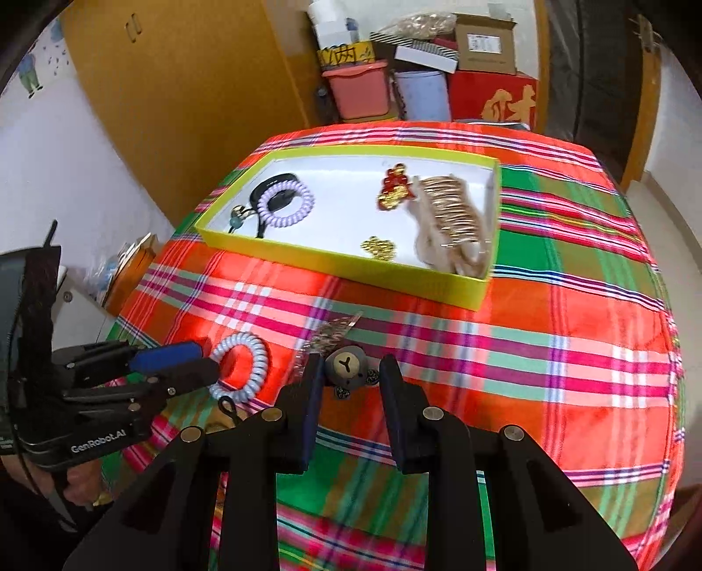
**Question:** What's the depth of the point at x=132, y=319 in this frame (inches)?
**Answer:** 9.6

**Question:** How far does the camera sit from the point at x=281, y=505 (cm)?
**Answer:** 11.9

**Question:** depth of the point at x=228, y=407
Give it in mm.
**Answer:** 159

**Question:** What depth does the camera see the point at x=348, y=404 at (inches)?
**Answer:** 5.9

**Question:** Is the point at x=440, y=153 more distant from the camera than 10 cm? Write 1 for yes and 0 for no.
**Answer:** 1

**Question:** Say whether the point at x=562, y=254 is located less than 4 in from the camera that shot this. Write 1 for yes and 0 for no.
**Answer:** 0

